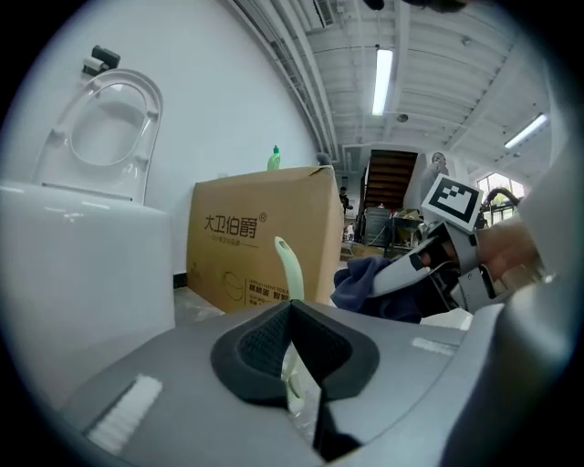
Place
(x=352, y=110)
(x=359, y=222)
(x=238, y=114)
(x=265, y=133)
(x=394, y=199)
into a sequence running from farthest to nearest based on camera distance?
1. (x=394, y=199)
2. (x=359, y=222)
3. (x=352, y=110)
4. (x=265, y=133)
5. (x=238, y=114)

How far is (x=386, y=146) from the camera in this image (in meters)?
2.400

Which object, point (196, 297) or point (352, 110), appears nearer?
point (196, 297)

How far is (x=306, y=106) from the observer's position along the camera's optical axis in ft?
5.639

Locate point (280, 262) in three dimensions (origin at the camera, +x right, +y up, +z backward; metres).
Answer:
(-0.043, -0.099, -0.453)

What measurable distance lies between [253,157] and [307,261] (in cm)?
113.2

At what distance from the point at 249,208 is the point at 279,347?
481 mm

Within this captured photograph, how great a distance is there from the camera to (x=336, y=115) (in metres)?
2.127

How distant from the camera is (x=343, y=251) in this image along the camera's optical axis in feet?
8.192

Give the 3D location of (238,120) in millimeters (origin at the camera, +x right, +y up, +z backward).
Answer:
(-446, 911, -896)

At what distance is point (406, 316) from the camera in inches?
4.46

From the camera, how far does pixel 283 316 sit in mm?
91

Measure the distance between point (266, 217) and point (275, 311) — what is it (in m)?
0.410

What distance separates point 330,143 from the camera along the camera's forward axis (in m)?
2.664

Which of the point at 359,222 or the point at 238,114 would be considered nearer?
the point at 238,114

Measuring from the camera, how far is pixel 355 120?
2143mm

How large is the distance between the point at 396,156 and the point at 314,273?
3.933m

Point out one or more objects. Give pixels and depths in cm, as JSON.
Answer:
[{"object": "handle", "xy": [289, 264], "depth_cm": 19.0}, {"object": "green bottle", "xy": [273, 157], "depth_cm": 64.4}]
